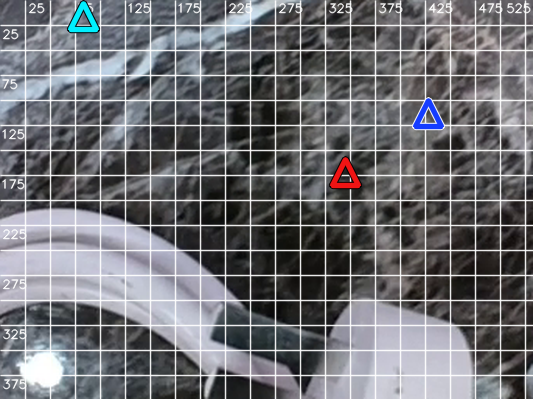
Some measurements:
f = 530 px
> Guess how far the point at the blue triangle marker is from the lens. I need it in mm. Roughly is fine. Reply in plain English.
The scene depth at the point at the blue triangle marker is 114 millimetres.
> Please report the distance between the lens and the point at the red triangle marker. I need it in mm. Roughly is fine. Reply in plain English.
The depth of the point at the red triangle marker is 113 millimetres.
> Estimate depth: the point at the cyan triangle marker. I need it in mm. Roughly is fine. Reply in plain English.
From where the picture was taken, the point at the cyan triangle marker is about 116 millimetres away.
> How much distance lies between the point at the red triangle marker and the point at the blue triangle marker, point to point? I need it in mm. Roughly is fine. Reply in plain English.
Measured in 3D, the distance from the point at the red triangle marker to the point at the blue triangle marker is 23 millimetres.
